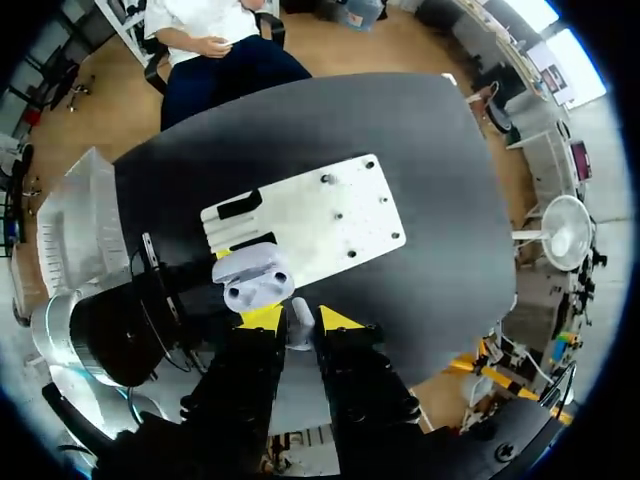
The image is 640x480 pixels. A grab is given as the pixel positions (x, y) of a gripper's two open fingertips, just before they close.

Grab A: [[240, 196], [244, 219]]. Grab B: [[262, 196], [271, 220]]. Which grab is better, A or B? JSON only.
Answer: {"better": "A", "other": "finger_hits_object"}

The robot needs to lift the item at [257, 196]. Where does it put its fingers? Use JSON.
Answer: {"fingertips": [[237, 194], [246, 221]]}

